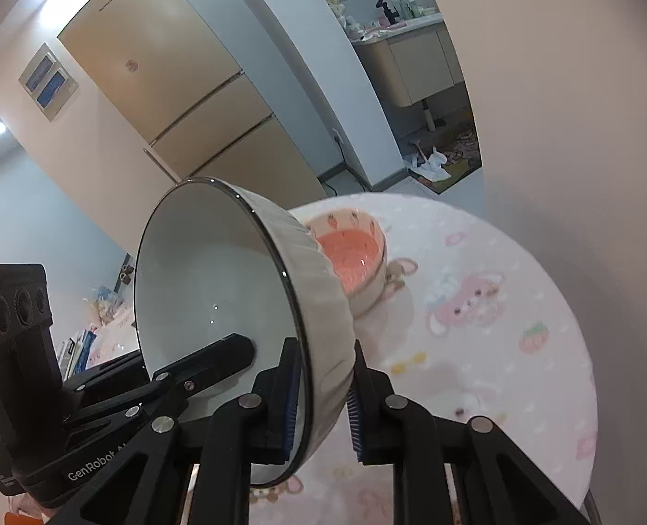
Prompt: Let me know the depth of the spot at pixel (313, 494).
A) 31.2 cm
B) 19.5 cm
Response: B) 19.5 cm

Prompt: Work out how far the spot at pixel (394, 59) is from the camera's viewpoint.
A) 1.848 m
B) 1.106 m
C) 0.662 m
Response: B) 1.106 m

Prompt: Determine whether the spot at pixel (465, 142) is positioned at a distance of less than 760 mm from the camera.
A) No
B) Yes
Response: A) No

